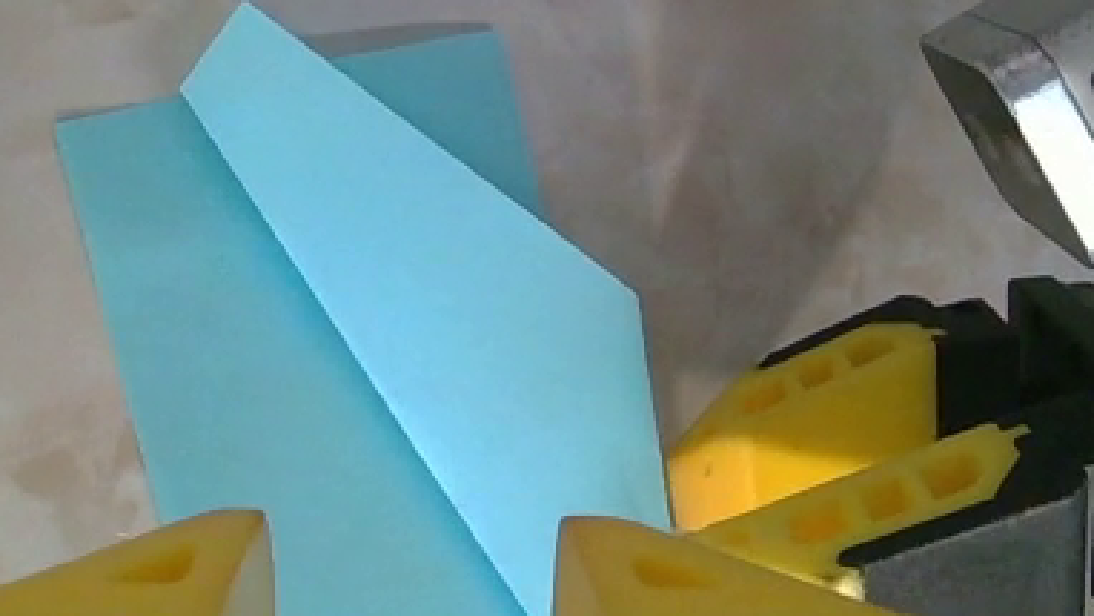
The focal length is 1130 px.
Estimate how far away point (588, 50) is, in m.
0.26
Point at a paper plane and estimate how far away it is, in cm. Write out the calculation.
Position in the image: (365, 322)
Edges: (154, 488), (639, 351)
Size in pixels = sqrt((639 - 154)**2 + (488 - 351)**2) = 504 px
Physical size ~ 9.5 cm
Distance from the camera = focal length * physical size / size in pixels = 1130 * 9.5 / 504 = 21.3 cm
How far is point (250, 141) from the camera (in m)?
0.19
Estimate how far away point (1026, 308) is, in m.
0.22
